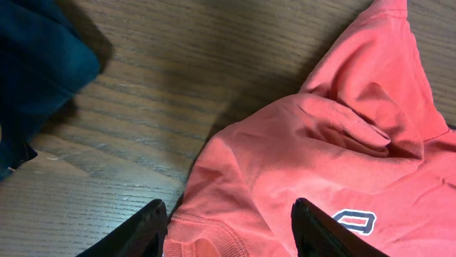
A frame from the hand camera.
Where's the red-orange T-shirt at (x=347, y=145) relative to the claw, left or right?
Right.
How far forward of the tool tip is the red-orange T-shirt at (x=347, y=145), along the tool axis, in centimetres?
Approximately 6.5 centimetres.
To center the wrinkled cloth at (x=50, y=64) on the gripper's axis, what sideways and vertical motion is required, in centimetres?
Left: 9.7 centimetres, up: 4.9 centimetres.
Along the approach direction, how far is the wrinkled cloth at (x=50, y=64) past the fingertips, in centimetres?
Approximately 5.7 centimetres.
